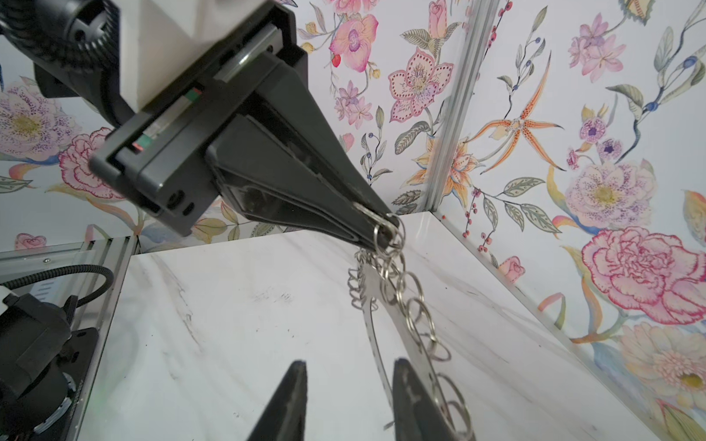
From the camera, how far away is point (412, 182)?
816mm

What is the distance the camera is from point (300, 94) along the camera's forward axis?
11.7 centimetres

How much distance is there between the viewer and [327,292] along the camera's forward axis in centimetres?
55.0

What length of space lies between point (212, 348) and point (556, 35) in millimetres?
758

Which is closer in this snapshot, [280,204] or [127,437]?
[280,204]

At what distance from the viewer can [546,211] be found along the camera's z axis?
22.86 inches

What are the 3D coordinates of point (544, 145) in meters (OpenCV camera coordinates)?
(0.369, -0.138, 0.567)

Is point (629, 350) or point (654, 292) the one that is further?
point (629, 350)

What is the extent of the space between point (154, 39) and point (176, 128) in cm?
3.0

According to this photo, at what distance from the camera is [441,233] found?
747mm

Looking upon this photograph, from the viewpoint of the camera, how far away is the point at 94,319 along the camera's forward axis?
44.6cm

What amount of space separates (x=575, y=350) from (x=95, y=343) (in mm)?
781

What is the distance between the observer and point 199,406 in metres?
0.378

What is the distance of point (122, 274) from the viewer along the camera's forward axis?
52.1 centimetres

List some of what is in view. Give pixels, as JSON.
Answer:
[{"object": "keyring", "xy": [374, 288]}]

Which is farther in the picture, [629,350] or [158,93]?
[629,350]

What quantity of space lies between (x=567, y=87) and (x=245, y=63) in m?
0.603

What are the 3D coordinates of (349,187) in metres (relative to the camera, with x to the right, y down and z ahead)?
(-0.002, -0.013, 0.123)
